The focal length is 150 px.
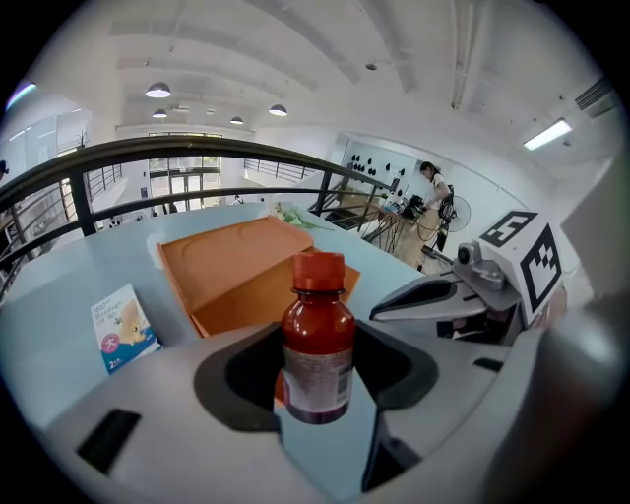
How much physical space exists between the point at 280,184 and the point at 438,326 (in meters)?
5.433

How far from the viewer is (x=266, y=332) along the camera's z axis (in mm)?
69

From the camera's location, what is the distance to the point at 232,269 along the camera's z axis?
0.622 feet

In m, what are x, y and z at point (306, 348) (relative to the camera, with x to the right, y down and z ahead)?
(-0.004, 0.049, 0.068)

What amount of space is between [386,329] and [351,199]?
4088mm

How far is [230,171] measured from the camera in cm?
434.8

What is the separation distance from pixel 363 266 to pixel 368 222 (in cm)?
279.3

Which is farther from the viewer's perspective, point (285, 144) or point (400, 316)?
point (285, 144)

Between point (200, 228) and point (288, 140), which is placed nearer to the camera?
point (200, 228)

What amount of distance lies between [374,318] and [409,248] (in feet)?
6.838

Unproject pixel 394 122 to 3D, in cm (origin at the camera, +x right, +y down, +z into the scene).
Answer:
(186.6, -307.6, 258.6)

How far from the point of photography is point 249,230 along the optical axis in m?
0.278

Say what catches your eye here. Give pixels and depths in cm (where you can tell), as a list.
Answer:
- small bottle [317, 346]: 6.7 cm
- small printed carton [123, 328]
- orange box [237, 271]: 19.0 cm

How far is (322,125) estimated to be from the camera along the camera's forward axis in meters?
3.477

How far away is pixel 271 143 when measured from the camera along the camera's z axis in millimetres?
4548

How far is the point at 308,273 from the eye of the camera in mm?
76

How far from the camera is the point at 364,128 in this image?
9.898ft

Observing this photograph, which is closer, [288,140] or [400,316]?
[400,316]
